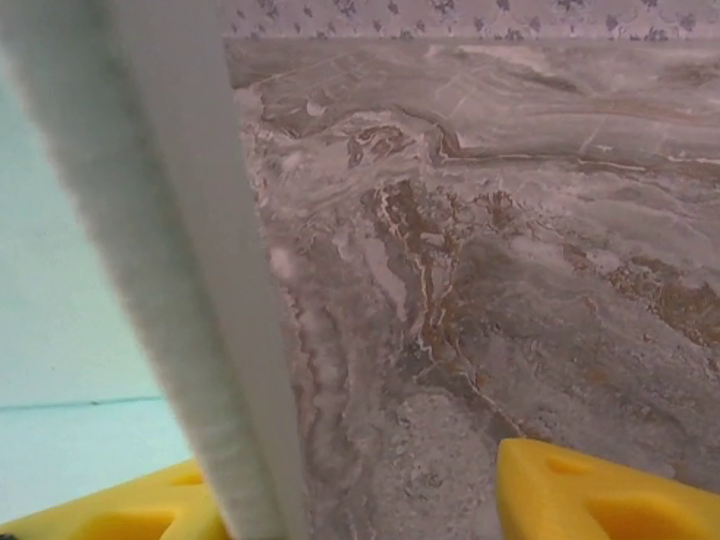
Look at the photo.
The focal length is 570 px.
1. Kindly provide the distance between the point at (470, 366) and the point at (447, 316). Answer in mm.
approx. 32 millimeters
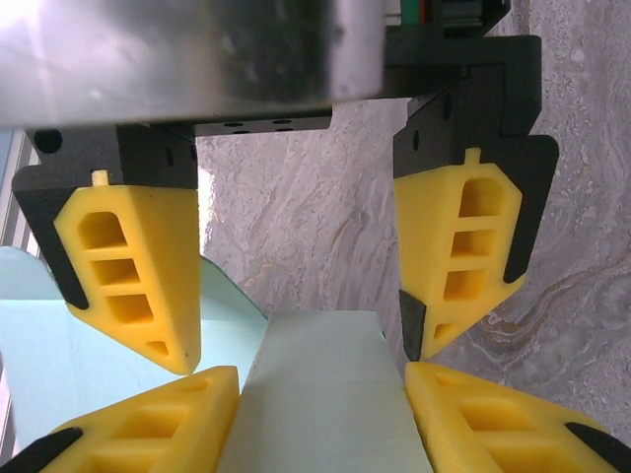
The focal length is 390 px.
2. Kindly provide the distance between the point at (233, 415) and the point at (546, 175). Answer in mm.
approx. 91 millimeters
